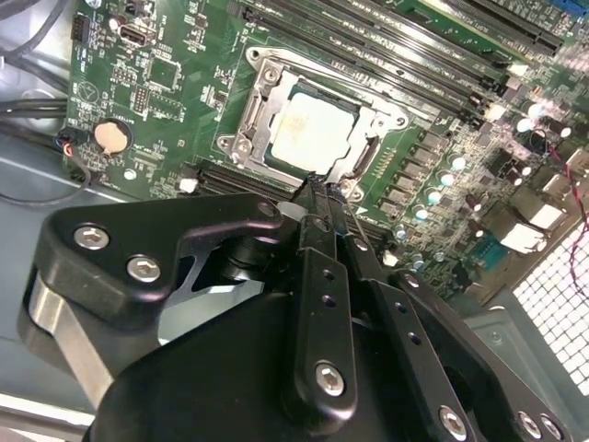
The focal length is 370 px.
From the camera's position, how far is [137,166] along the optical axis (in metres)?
0.241

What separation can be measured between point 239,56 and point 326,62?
1.90 inches

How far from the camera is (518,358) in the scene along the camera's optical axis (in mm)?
208

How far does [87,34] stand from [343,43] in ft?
0.461

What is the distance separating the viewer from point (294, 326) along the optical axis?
0.240 ft

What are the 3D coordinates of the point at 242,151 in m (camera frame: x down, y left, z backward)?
(-0.042, 0.031, -0.227)

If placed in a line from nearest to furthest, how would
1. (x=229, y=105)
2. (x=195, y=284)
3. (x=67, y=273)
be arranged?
(x=67, y=273) < (x=195, y=284) < (x=229, y=105)

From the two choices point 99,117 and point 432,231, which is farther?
point 432,231

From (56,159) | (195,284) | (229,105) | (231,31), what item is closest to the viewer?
(195,284)

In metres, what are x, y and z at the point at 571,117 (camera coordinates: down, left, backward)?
(-0.061, -0.166, -0.216)

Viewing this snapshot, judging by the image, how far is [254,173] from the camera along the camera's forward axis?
0.241 meters

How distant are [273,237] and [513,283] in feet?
0.679

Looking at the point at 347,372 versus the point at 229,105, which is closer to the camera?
the point at 347,372

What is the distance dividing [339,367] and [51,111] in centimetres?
25.2

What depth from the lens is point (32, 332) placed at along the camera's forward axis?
0.076 metres

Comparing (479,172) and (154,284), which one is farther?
(479,172)

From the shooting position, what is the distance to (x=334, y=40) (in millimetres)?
196

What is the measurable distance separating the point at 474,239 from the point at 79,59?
0.925 ft

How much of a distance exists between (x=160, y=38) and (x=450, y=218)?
0.216 metres

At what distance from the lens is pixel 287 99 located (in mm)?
209

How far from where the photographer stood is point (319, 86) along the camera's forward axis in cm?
20.7

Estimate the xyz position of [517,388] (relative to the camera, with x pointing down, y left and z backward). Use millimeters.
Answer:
(40, -53, -86)

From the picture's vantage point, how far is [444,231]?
0.262m
